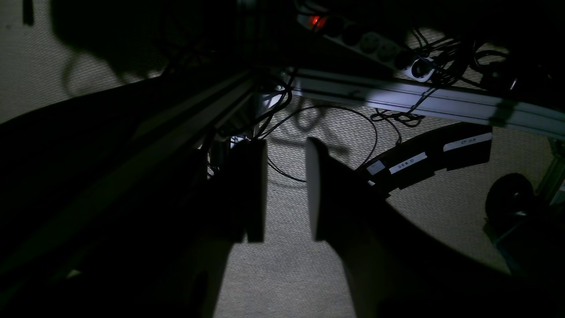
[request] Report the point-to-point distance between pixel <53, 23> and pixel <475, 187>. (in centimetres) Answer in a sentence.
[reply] They're about 126.9 cm apart.
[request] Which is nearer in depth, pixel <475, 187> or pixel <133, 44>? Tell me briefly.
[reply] Looks like pixel <133, 44>.
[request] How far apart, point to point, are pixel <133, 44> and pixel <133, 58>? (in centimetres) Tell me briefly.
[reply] Roughly 3.5 cm.
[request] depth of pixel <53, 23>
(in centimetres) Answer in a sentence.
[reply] I'd say 61.8 cm.
